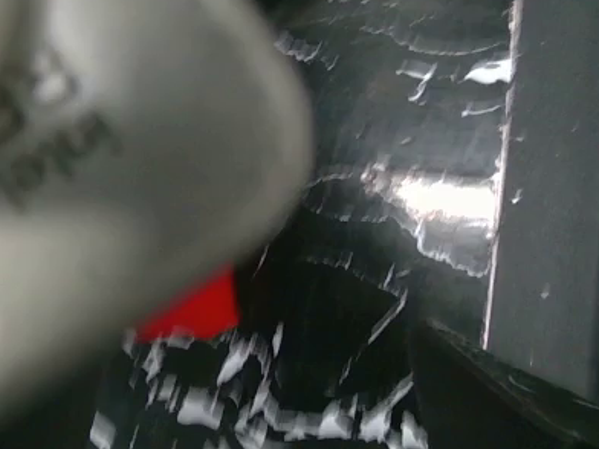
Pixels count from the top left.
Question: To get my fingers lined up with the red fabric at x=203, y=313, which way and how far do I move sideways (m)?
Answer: Left 0.020 m.

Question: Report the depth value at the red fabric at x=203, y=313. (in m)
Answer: 0.201 m.

